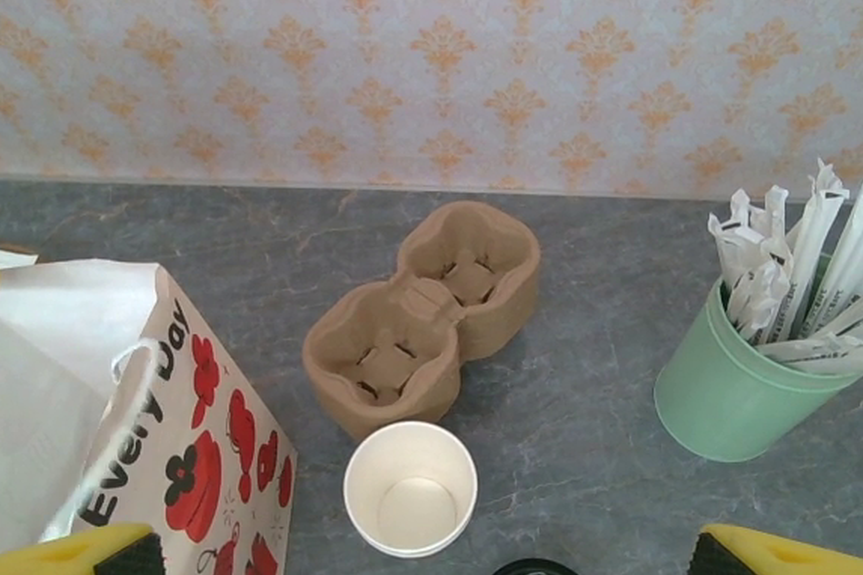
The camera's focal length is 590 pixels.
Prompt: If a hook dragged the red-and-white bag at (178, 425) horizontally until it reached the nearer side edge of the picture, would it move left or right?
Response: left

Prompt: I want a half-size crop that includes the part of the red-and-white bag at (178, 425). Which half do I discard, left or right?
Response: right

